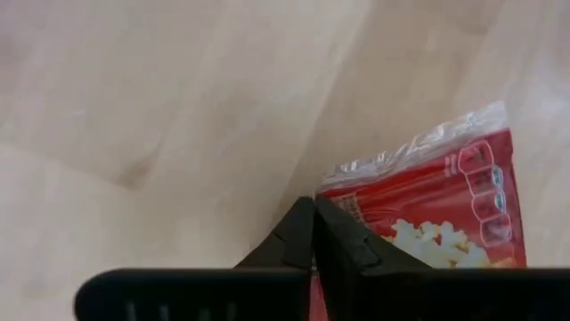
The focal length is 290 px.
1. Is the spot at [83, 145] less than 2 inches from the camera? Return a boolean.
False
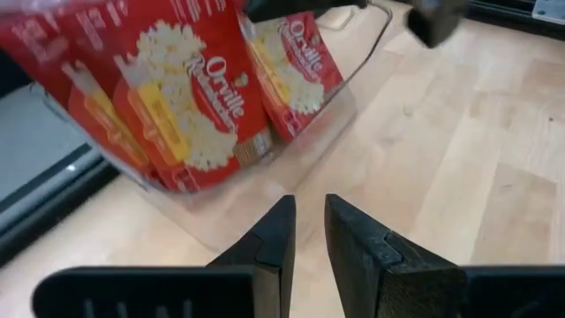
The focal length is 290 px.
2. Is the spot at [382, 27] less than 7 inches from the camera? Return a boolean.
False
